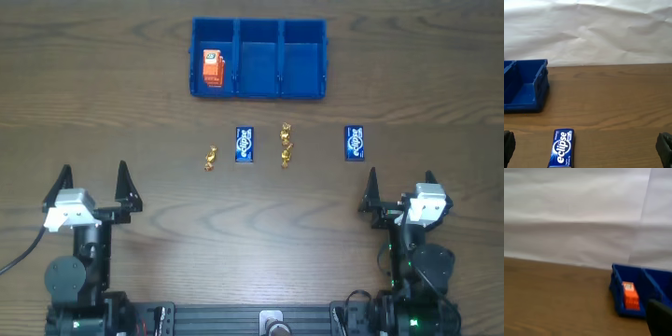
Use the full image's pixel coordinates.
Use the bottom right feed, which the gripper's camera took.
<question>Is the orange pack near column 630, row 296 within a radius of 200mm around the gripper fingertips? Reply YES or NO.</question>
<answer>NO</answer>
